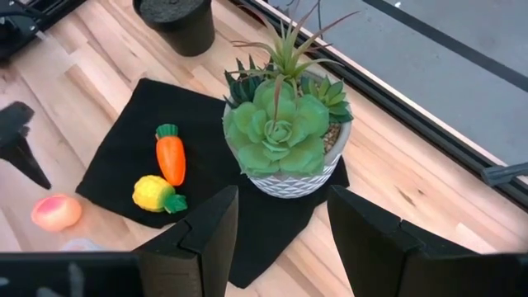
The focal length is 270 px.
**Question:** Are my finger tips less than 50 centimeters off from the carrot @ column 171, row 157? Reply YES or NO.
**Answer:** YES

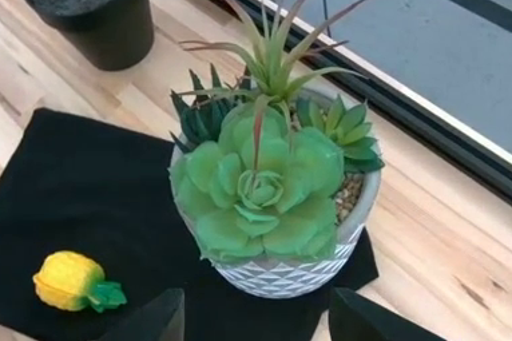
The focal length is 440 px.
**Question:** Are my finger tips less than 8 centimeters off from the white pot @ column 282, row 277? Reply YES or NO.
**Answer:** NO

